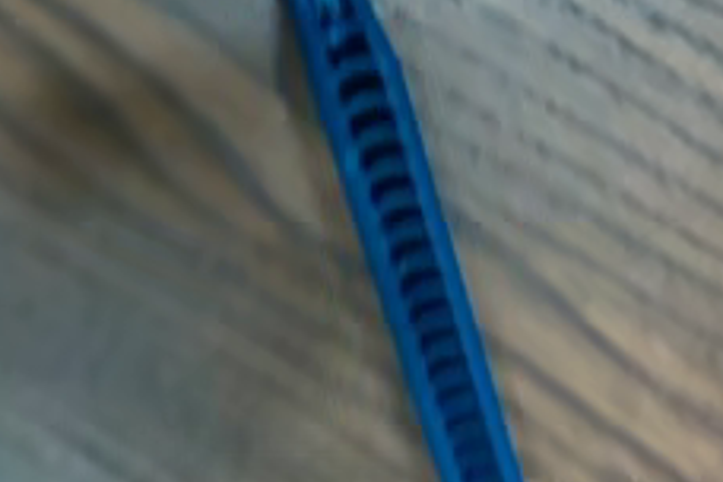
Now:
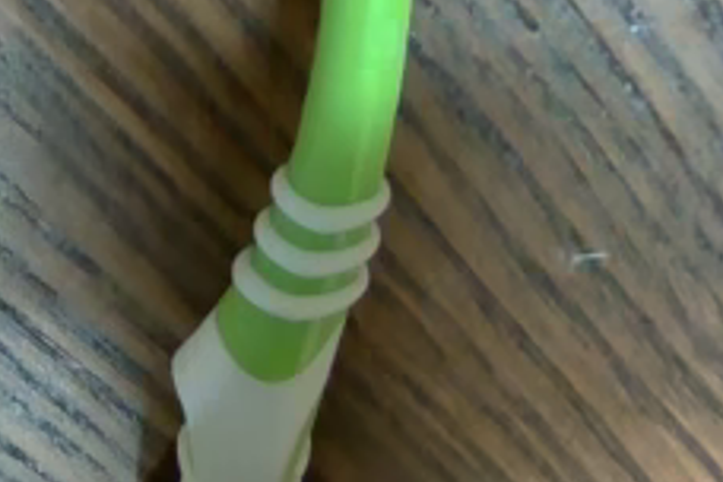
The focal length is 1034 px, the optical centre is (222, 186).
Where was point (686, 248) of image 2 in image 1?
out of view
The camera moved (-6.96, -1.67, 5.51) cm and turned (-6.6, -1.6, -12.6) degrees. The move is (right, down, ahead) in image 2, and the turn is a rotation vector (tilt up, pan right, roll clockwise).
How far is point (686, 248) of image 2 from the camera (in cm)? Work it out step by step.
Same point in image 1: out of view, so can't triangulate
Estimated depth: about 8.0 cm
